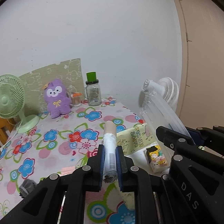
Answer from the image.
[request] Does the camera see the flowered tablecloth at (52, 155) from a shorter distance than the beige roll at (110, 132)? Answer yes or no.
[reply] no
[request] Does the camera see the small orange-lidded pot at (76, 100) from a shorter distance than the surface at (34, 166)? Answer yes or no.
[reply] no
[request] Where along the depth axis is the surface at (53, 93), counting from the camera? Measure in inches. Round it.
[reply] Maybe 20 inches.
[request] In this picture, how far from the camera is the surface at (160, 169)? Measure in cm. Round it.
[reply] Somewhere near 21 centimetres.
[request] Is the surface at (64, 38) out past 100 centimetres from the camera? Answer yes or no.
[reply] no
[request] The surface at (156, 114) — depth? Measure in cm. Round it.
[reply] Roughly 13 centimetres.
